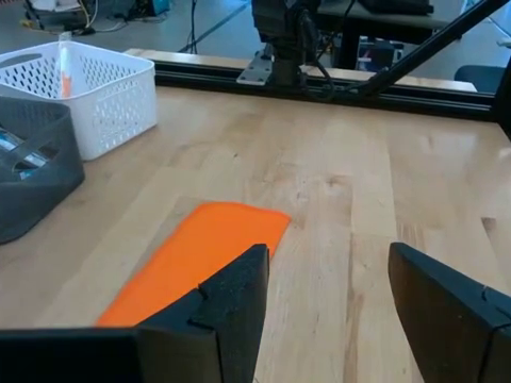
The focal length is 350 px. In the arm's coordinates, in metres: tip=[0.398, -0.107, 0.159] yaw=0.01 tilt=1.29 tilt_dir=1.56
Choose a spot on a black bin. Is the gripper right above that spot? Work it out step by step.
Black bin: pixel (4, 196)
Going straight down, the gripper lands: below the picture
Gap right in the picture ≈ -0.253 m
Gap up in the picture ≈ 0.160 m
Picture right, in the arm's axes = (cos(yaw), sin(yaw)) = (cos(0.01), sin(0.01)) = (1.000, 0.010)
Picture up, in the arm's axes = (-sin(yaw), cos(yaw)) = (-0.010, 1.000)
Move = gap right × picture right + gap up × picture up = -0.253 × (1.000, 0.010) + 0.160 × (-0.010, 1.000) = (-0.255, 0.157) m
New position = tip + move = (0.398, -0.107) + (-0.255, 0.157) = (0.143, 0.050) m
Length of the move = √((-0.255)² + 0.157²) = 0.299 m
Lined up (within 0.02 m)? 0.299 ≥ 0.02, so no
